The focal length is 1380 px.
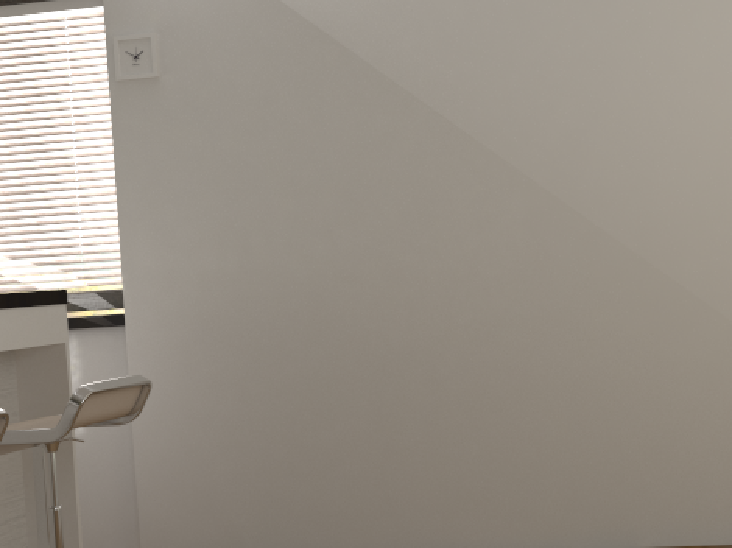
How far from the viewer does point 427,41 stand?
17.6 ft

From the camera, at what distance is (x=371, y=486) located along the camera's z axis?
546 cm

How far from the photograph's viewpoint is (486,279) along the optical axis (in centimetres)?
533

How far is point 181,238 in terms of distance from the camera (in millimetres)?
5649

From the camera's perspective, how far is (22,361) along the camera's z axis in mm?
5237

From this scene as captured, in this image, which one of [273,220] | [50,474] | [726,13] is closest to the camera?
[50,474]

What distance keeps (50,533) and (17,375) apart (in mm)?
1194

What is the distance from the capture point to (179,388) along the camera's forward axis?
566 centimetres

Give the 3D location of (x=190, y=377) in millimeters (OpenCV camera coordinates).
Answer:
(-702, 417, 5648)

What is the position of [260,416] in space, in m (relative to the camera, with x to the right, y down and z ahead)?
(-0.42, 0.57, 5.58)

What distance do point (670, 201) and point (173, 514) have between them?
2353mm

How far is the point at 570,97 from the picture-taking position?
5.24 meters

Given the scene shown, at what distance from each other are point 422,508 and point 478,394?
0.50 metres

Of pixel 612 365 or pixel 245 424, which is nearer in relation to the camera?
pixel 612 365

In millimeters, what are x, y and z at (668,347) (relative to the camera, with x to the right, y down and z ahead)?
(1146, 280, 5160)

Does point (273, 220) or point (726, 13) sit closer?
point (726, 13)

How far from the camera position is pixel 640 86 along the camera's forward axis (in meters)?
5.17

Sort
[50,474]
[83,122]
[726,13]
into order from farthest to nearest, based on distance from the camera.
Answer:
[83,122]
[726,13]
[50,474]

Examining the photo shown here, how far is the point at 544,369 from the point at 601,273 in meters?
0.43

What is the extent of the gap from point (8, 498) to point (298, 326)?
126 centimetres

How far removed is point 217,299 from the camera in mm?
5613

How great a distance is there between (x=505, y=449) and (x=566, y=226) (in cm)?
89
